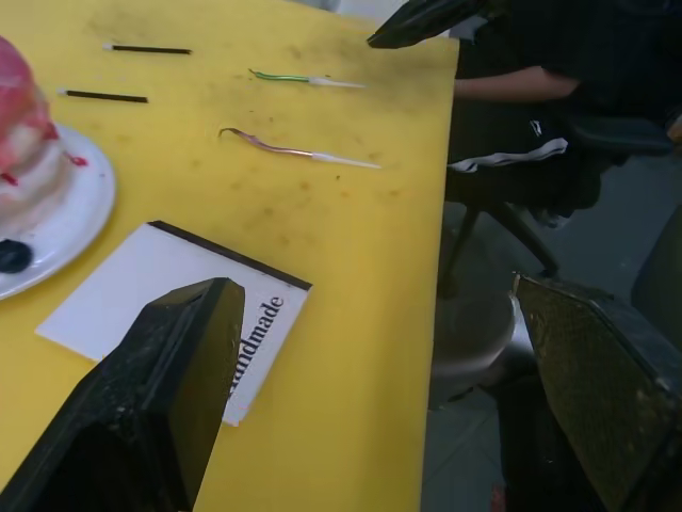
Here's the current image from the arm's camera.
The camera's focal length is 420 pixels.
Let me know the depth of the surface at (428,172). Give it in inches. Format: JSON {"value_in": 10.1}
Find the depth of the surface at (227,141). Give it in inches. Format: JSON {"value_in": 9.4}
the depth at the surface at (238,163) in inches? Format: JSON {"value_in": 8.9}
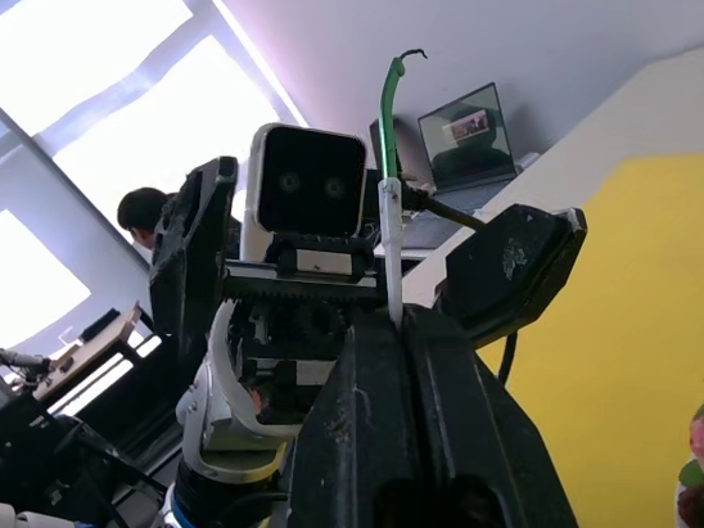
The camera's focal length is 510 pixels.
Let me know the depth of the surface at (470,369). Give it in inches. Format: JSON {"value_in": 2.8}
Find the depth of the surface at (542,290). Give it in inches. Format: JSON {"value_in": 4.5}
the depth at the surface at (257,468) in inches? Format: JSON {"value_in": 10.4}
